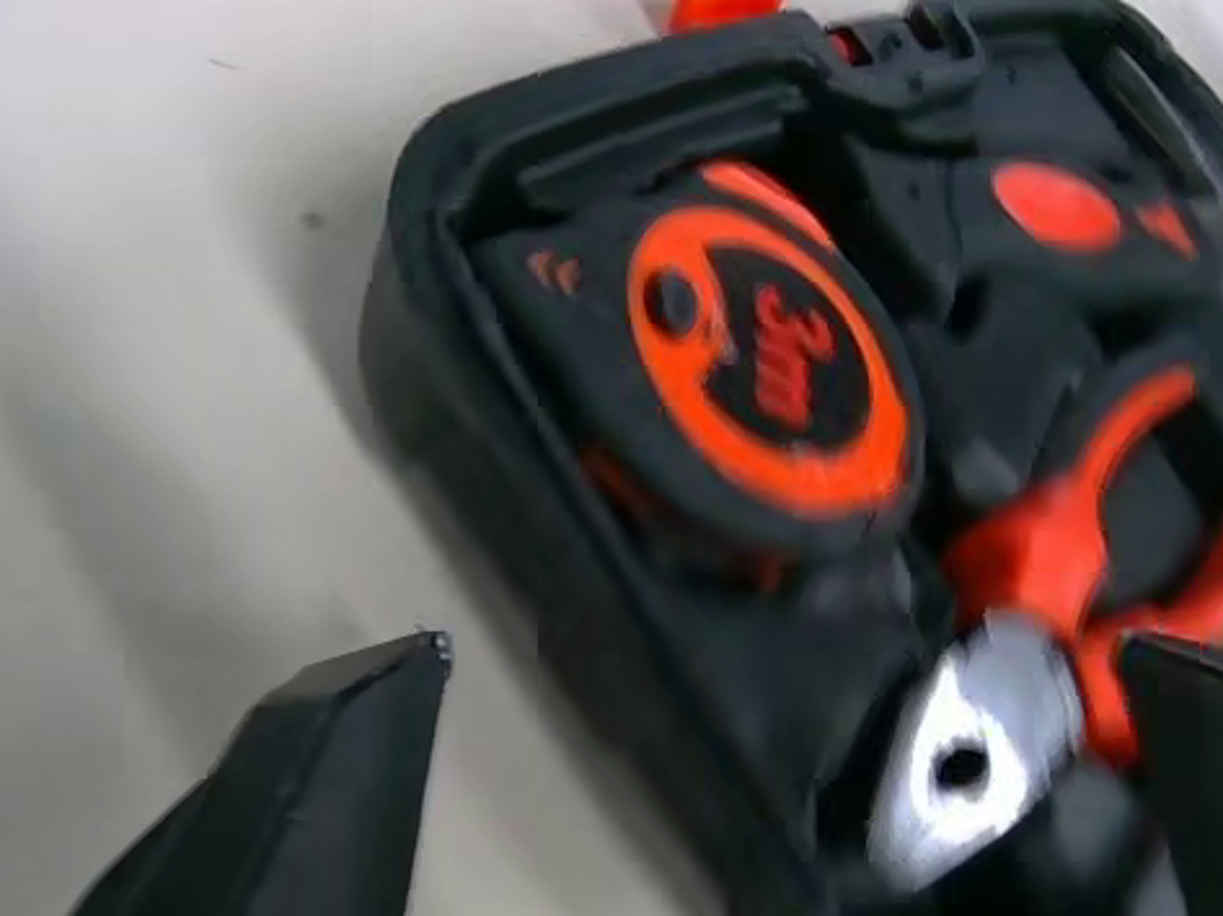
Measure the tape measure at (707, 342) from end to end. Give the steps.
Actual size ≈ 5.3 cm
Endpoints: (639, 200), (811, 559)
Size in pixels = sqrt((811 - 639)^2 + (559 - 200)^2) = 398 px
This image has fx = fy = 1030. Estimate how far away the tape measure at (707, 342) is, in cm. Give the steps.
Distance from the camera = focal length * actual size / size in pixels = 1030 * 5.3 / 398 = 13.7 cm
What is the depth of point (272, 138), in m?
0.131
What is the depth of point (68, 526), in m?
0.108
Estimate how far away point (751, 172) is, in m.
0.159
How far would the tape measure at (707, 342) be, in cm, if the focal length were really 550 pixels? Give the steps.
Distance from the camera = focal length * actual size / size in pixels = 550 * 5.3 / 398 = 7.3 cm
